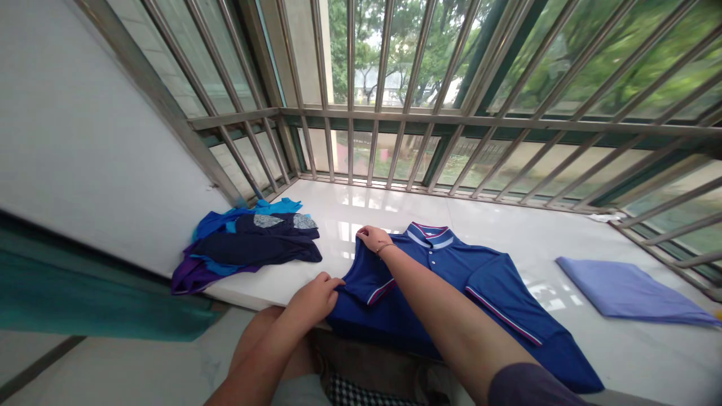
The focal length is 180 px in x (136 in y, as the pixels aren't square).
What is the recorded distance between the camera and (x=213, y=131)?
0.508m

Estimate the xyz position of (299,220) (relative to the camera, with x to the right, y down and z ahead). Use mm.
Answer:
(-211, 112, 652)

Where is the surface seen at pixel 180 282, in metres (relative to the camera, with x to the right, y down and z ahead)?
(-0.465, 0.299, 0.462)

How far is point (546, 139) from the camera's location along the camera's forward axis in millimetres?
598

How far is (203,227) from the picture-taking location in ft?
1.752

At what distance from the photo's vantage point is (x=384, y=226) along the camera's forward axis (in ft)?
3.921

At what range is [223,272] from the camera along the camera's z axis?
0.479 m

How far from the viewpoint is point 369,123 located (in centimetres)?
68.9

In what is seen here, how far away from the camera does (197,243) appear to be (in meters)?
0.514

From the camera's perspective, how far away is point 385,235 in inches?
21.46

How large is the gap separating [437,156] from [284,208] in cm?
72.2

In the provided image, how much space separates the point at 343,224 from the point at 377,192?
0.514 metres

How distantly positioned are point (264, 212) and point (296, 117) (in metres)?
0.565

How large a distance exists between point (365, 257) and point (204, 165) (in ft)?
1.931

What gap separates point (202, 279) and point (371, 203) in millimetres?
807

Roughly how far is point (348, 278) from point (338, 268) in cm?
5.6

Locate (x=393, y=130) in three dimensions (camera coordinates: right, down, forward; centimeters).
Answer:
(15.5, -36.6, 72.0)

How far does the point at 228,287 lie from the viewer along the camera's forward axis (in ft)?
1.815
